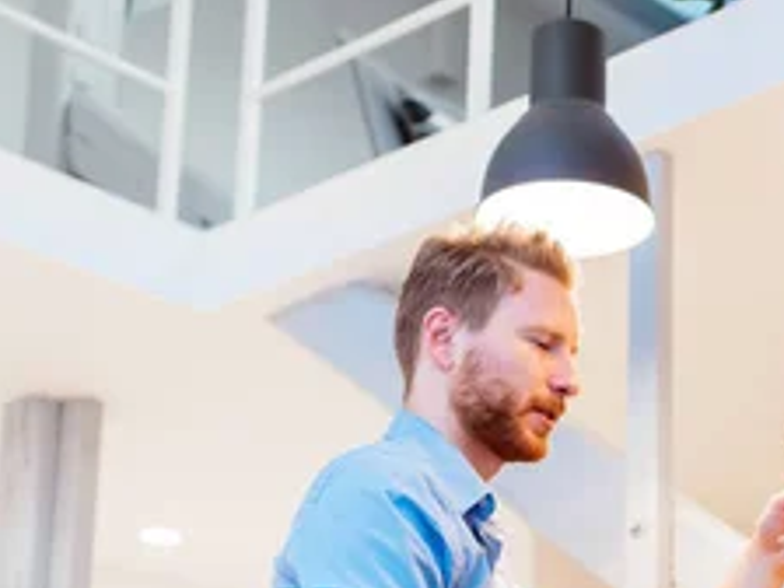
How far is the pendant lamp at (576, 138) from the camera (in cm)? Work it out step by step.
Opposite edges: (573, 17), (575, 258)
Actual size ≈ 35.8 cm
Size in the image = √((575 − 573)² + (258 − 17)²) = 241 px
Focal length ≈ 1940 px
Distance = focal length × actual size ÷ size in the image = 1940 × 35.8 ÷ 241 = 288.2 cm
